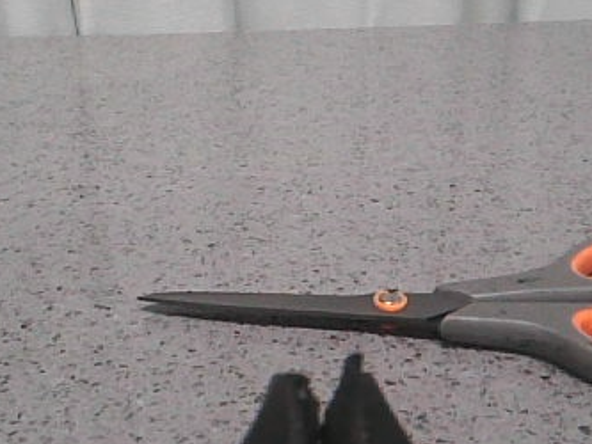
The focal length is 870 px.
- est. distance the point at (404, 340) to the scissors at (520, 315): 3.6 centimetres
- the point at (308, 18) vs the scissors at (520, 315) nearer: The scissors at (520, 315)
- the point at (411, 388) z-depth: 25.0 centimetres
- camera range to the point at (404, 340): 27.1 centimetres
